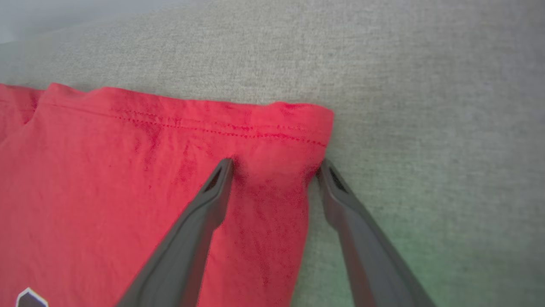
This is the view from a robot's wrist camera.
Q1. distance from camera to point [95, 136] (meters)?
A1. around 0.157 meters

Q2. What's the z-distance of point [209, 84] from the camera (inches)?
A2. around 5.7 inches

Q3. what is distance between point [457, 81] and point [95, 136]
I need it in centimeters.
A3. around 24.1 centimeters

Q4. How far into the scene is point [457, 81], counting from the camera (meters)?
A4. around 0.110 meters

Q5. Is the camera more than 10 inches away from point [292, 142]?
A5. nope

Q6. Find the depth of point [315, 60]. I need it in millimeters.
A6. around 131 millimeters

